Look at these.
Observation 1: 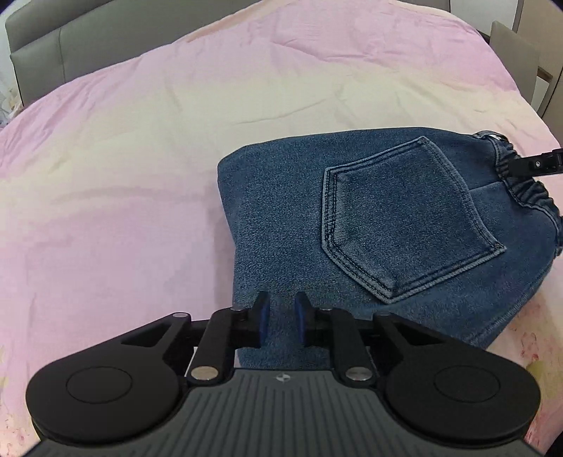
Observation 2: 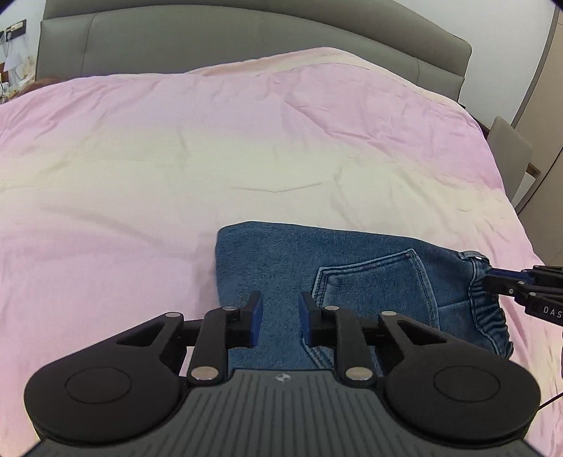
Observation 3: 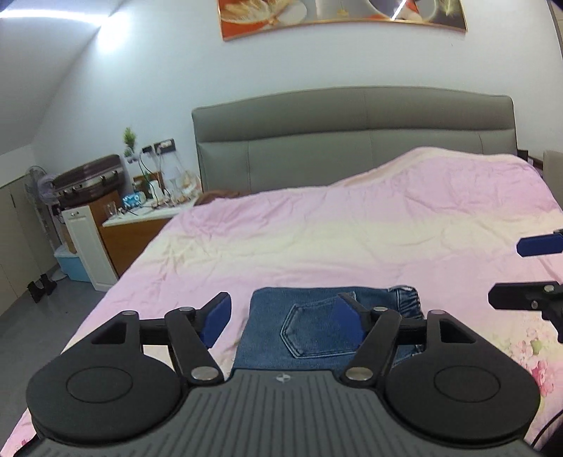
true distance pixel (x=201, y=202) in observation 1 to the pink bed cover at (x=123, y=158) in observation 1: 17.0 centimeters
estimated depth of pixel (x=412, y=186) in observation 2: 49.2 centimeters
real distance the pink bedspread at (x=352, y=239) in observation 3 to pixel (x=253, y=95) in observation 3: 114.8 centimeters
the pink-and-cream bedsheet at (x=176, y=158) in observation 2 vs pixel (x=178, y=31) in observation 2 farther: pixel (x=178, y=31) in observation 2
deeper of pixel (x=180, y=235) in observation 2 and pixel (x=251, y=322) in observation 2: pixel (x=180, y=235) in observation 2
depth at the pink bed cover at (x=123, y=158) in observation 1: 30.6 centimeters
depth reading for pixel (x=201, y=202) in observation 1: 25.6 centimeters
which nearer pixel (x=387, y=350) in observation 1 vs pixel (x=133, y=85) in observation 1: pixel (x=387, y=350) in observation 1
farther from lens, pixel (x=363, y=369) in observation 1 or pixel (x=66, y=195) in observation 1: pixel (x=66, y=195) in observation 1
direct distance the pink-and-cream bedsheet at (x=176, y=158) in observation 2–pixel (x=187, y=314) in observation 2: 26.0 centimeters
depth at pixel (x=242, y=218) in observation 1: 19.0 centimeters
